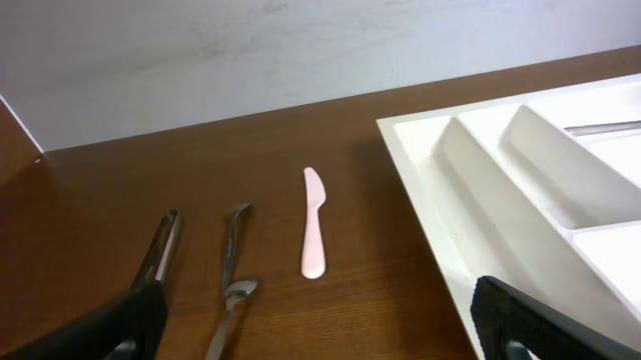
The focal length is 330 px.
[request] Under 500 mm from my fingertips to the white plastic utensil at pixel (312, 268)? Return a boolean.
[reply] true
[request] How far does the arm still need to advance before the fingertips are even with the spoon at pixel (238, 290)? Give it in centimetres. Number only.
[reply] 14.7
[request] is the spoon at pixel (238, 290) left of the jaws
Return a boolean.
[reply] true
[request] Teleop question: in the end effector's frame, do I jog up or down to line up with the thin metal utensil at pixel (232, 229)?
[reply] down
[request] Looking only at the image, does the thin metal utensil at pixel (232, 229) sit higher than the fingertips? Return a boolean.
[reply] true
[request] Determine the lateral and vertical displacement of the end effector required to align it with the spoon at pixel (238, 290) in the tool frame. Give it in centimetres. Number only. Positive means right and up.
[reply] [-7.4, -14.4]
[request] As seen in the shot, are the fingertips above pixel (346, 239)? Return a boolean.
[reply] false
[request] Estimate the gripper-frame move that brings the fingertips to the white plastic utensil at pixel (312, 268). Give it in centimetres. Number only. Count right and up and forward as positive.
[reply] [-0.8, -13.2, 16.3]
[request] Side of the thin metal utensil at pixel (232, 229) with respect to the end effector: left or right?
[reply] left
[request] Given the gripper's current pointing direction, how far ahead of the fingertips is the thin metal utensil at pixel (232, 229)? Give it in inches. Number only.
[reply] 9.0
